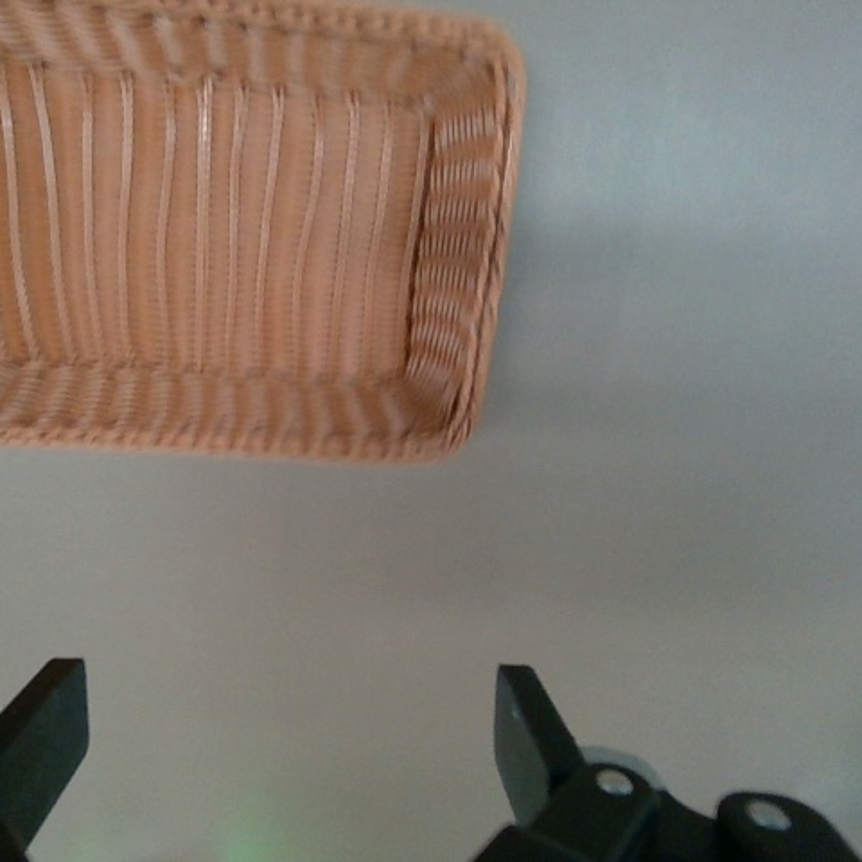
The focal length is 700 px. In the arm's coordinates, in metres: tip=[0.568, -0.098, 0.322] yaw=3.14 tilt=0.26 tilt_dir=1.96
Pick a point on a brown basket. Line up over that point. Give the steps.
Brown basket: pixel (189, 225)
Spot straight below the gripper: (270, 382)
Offset right in the image ≈ -0.044 m
Offset up in the image ≈ 0.101 m
Image right, in the arm's axes = (cos(yaw), sin(yaw)) = (cos(3.14), sin(3.14)) = (-1.000, 0.002)
Image up, in the arm's axes = (-sin(yaw), cos(yaw)) = (-0.002, -1.000)
Move = offset right × image right + offset up × image up = -0.044 × (-1.000, 0.002) + 0.101 × (-0.002, -1.000) = (0.044, -0.101) m
Goal = tip + move = (0.568, -0.098) + (0.044, -0.101) = (0.612, -0.199) m
Length of the move = √(0.044² + (-0.101)²) = 0.110 m
Lined up before moving (within 0.02 m)? 0.110 ≥ 0.02, so no
